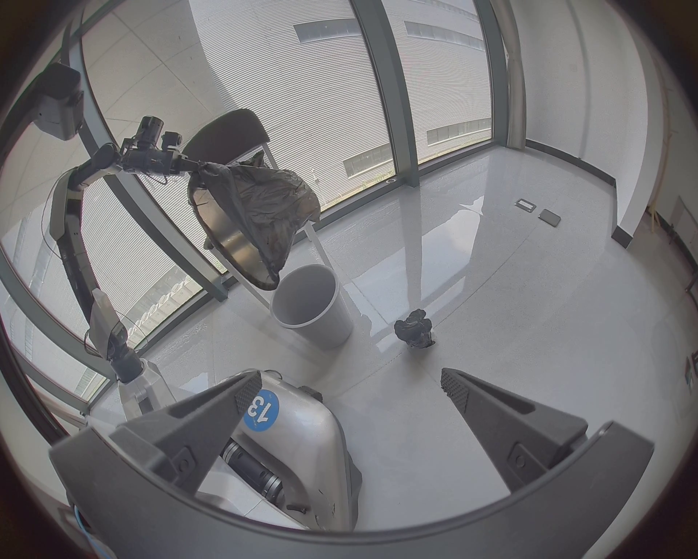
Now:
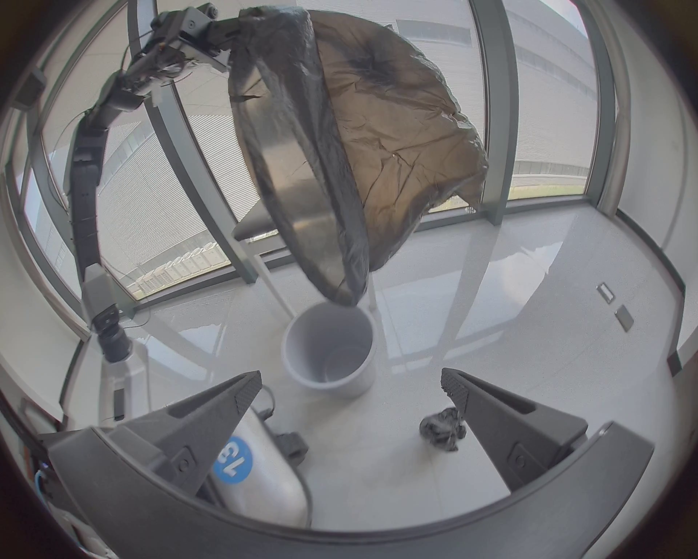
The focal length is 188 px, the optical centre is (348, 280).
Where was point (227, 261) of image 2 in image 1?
[199, 288]
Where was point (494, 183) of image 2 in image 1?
[403, 155]
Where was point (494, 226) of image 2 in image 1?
[414, 187]
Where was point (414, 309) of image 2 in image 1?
[366, 265]
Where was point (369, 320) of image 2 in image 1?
[330, 269]
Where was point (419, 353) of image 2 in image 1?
[381, 294]
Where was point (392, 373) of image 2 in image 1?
[365, 315]
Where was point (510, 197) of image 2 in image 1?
[422, 161]
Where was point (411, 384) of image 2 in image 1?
[382, 316]
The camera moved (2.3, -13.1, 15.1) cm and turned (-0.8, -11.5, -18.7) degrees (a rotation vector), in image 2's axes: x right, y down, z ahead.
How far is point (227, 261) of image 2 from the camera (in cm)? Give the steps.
Match in image 1: (199, 288)
Lens distortion: too large to triangulate
Depth by eye ≈ 104.5 cm
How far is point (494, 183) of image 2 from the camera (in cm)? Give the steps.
Match in image 1: (403, 155)
Lens distortion: too large to triangulate
Depth by eye ≈ 80.4 cm
